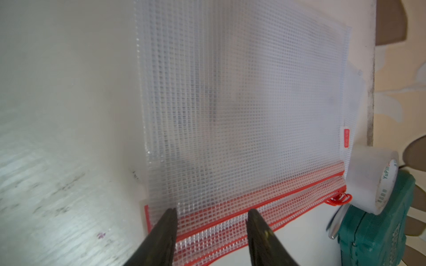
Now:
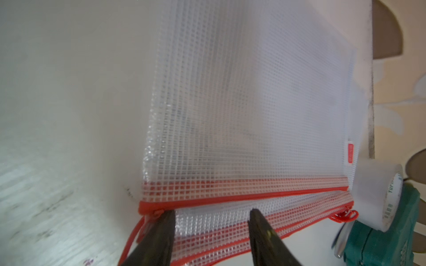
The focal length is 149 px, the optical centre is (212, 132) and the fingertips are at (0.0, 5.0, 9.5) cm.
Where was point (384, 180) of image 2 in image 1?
[379, 167]
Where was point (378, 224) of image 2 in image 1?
[371, 208]
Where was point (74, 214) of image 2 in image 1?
[87, 193]
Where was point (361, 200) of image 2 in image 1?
[355, 186]
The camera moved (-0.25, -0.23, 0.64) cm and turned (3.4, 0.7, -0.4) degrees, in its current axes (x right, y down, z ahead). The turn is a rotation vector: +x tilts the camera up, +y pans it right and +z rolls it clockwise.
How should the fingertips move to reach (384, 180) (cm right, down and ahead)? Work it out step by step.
Same point in image 1: (379, 167)
Lens distortion: small
Without the rotation = (379, 167) rotated by (-3.4, -0.7, 0.4) degrees = (377, 177)
Parallax in x = 377 - 384 = -7 px, too small to triangulate
Estimated depth ≈ 20.3 cm
Right of the camera ≈ 23.6 cm
Down from the camera ≈ 6.3 cm
From the fingertips = (right, down, depth) - fingertips = (23.6, 6.3, 20.3) - (0.0, 5.0, 9.5) = (23.6, 1.3, 10.8) cm
If I closed now, would that point be between the fingertips? no
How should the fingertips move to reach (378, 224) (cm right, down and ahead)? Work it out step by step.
Same point in image 1: (371, 208)
Lens distortion: small
Without the rotation = (371, 208) rotated by (-3.4, -0.7, 0.4) degrees = (372, 220)
Parallax in x = 372 - 378 = -6 px, too small to triangulate
Estimated depth ≈ 20.8 cm
Right of the camera ≈ 23.4 cm
Down from the camera ≈ 12.2 cm
From the fingertips = (right, down, depth) - fingertips = (23.4, 12.2, 20.8) - (0.0, 5.0, 9.5) = (23.4, 7.2, 11.3) cm
If I closed now, would that point be between the fingertips? no
